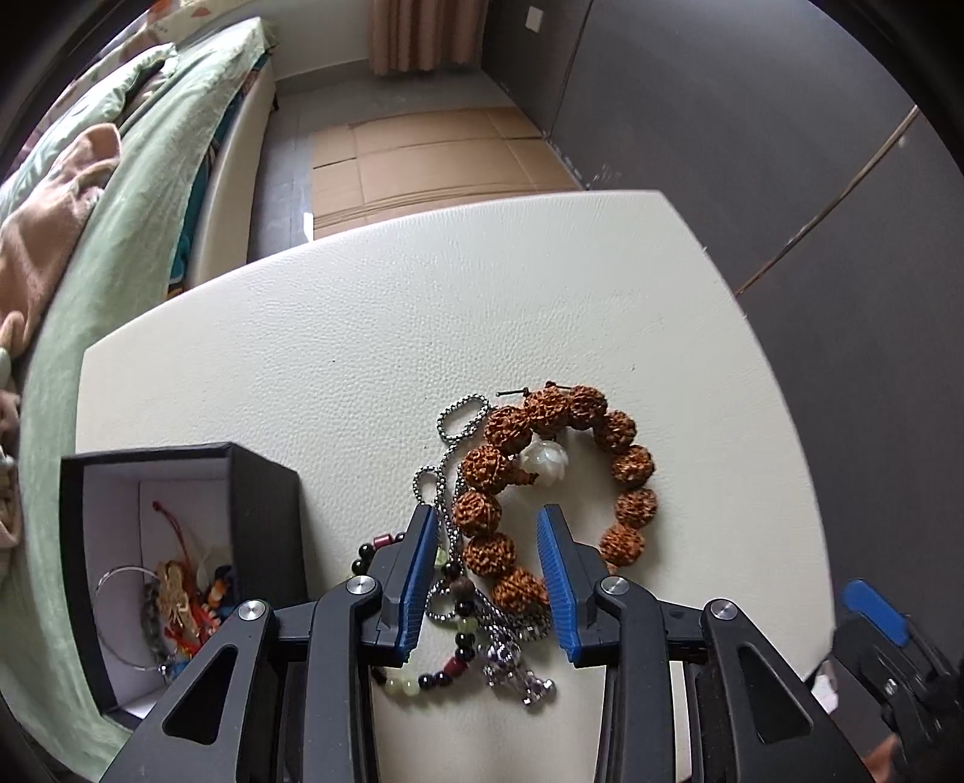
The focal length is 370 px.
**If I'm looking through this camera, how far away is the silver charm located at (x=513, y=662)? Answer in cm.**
12.8 centimetres

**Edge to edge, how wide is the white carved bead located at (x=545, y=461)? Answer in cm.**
1.6 centimetres

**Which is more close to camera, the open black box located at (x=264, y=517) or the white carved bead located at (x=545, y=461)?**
The open black box

